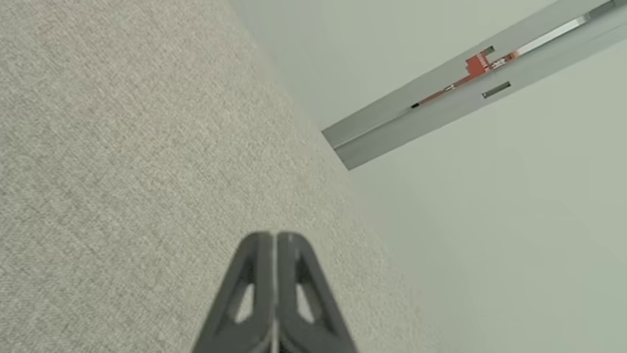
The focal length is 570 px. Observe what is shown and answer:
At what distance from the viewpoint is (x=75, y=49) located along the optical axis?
23.6cm

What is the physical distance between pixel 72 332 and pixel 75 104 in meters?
0.094

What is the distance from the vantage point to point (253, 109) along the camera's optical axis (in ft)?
1.170

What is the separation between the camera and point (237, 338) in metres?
0.075

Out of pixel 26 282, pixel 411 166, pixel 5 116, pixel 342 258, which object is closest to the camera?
pixel 26 282

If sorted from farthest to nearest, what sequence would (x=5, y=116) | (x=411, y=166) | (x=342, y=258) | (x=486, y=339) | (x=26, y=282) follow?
(x=486, y=339)
(x=411, y=166)
(x=342, y=258)
(x=5, y=116)
(x=26, y=282)

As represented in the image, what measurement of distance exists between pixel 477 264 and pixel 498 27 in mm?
370

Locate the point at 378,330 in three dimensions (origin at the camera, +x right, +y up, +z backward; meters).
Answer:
(0.043, -0.102, -0.371)

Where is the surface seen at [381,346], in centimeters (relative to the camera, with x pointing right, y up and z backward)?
(4.4, -11.1, -36.4)

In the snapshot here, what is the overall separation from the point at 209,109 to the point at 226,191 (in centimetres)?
5.2

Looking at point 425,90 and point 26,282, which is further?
point 425,90

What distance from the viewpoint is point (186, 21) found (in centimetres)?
33.4

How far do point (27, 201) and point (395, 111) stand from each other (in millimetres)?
647

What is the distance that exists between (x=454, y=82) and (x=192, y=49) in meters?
0.505

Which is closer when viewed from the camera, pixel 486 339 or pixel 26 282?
pixel 26 282

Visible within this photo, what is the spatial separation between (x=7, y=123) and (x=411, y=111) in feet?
2.121

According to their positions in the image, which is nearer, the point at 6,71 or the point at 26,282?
the point at 26,282

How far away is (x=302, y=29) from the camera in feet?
2.430

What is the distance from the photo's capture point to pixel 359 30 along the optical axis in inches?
28.98

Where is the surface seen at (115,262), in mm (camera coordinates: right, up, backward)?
(-74, -32, -202)

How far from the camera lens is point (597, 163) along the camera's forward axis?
79.2cm

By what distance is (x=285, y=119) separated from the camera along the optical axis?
1.296 feet

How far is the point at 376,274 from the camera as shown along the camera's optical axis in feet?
1.359
